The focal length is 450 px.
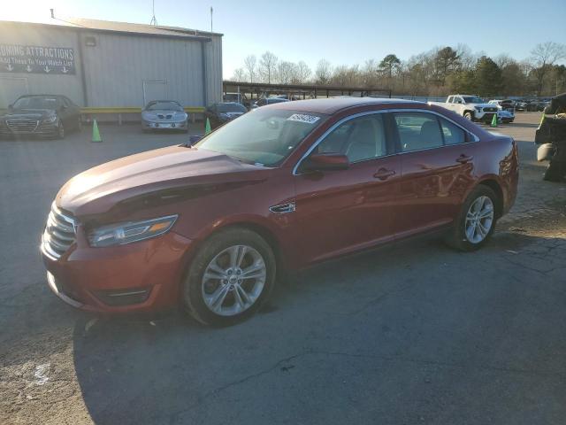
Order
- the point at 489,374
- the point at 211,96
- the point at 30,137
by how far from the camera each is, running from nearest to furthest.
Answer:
1. the point at 489,374
2. the point at 30,137
3. the point at 211,96

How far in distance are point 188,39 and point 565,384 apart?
1032 inches

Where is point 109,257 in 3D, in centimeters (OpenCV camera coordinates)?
(-113, 29, 295)

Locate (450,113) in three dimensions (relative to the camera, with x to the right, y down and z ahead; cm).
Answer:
(187, -110, 505)

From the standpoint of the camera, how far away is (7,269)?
4438 millimetres

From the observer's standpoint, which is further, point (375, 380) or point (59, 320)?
point (59, 320)

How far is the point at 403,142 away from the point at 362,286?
1450 millimetres

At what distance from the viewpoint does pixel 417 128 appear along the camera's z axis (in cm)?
464

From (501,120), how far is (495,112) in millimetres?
1723

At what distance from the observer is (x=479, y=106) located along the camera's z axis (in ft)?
95.9

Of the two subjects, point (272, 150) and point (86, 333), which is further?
point (272, 150)

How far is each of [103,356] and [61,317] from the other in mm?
752

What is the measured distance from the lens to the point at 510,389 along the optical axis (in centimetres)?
277

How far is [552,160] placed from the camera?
374 inches

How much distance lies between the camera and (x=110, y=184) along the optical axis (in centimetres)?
337

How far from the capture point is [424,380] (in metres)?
2.85

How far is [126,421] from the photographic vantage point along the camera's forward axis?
2449mm

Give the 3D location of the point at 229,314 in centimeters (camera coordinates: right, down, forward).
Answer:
(-41, 77, 343)

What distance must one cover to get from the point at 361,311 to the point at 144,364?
1740 millimetres

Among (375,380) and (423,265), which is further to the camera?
(423,265)

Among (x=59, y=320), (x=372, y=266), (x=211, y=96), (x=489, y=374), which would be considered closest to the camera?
(x=489, y=374)

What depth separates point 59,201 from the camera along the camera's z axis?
347 cm

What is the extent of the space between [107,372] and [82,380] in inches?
5.8
